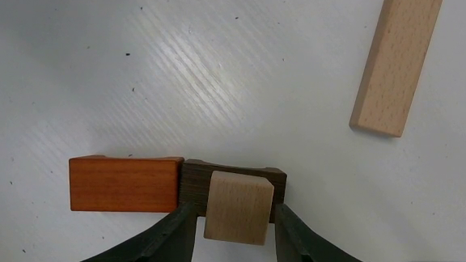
Q1. Grasp planning: width of the pale tan cube at x=240, y=198? (Unit: centimetres)
A1. 3.0 cm

Q2. farther from camera: the pale tan cube at x=240, y=198 or the pale long block at x=411, y=8?
A2. The pale long block

Q3. What distance separates the dark brown block at x=196, y=171 from the camera? (Unit: centimetres)
A3. 17.6 cm

